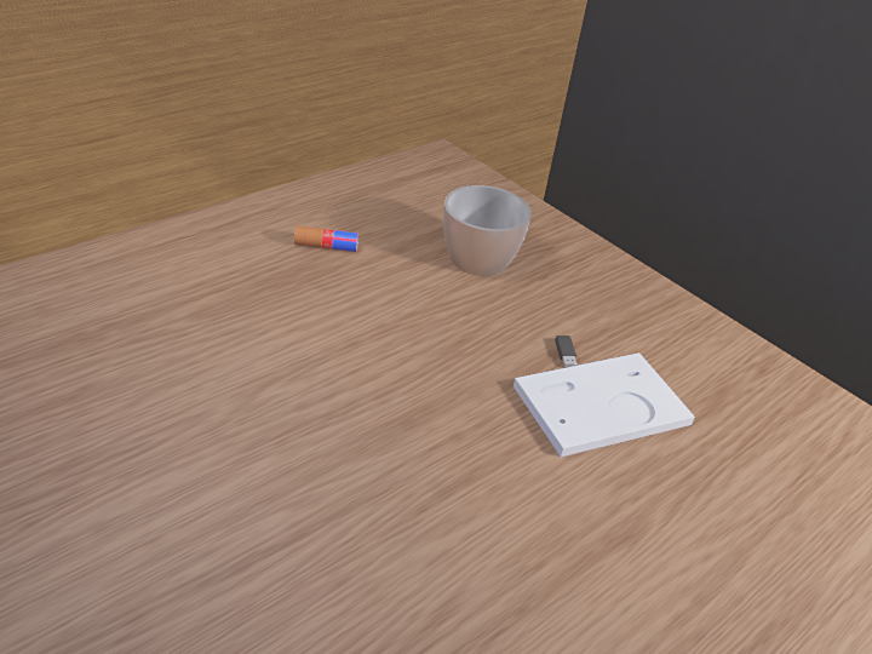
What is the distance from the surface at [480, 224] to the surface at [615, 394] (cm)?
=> 29
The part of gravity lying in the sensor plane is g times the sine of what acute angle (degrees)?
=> 52
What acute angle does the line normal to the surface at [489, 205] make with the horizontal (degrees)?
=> 6
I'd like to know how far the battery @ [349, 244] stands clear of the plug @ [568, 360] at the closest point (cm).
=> 25
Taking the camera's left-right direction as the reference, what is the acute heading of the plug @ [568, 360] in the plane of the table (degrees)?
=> 85
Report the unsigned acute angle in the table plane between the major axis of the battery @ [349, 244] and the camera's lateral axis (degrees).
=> 3
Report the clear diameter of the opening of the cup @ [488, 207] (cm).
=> 9
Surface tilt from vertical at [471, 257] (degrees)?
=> 14
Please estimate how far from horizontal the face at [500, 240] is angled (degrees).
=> 87
